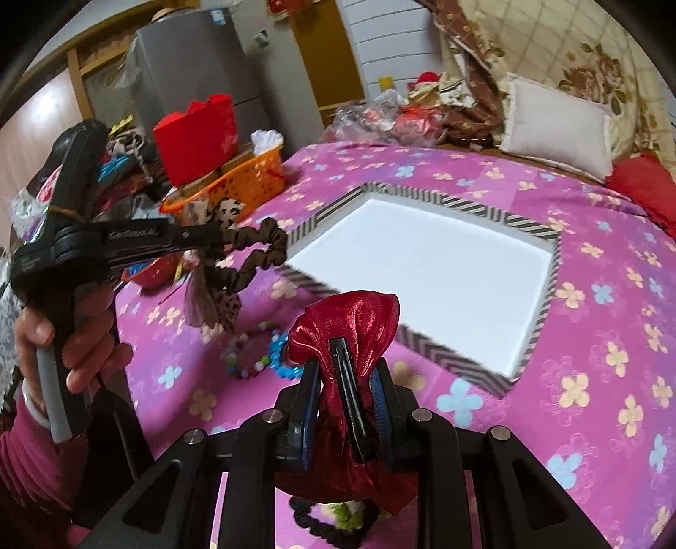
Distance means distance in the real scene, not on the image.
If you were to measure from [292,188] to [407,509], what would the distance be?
2.174 ft

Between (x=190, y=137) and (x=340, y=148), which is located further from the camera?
(x=340, y=148)

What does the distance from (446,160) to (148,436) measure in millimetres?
782

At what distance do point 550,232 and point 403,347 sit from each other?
244 millimetres

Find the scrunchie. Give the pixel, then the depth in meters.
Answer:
(258, 254), 0.231 meters

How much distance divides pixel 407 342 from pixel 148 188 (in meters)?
1.363

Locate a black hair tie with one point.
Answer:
[321,520]

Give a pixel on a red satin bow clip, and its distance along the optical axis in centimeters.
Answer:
(351,321), 12.2 centimeters

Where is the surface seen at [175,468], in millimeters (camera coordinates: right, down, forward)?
(-48, 49, 53)

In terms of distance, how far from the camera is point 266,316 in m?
0.312

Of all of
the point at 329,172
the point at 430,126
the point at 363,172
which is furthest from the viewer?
the point at 430,126

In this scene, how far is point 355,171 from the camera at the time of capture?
0.594 meters

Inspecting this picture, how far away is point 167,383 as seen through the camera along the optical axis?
0.274 meters

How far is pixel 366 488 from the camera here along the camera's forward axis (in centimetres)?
8.6

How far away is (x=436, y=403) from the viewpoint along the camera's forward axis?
0.623 feet

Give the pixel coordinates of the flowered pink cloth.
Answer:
(592, 422)

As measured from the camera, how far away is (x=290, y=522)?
145 millimetres

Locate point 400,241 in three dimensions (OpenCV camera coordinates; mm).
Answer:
(83, -80, 342)

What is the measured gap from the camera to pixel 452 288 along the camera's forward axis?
26.5 centimetres

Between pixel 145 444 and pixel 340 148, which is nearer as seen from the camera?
pixel 145 444

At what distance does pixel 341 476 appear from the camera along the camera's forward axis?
0.088 meters
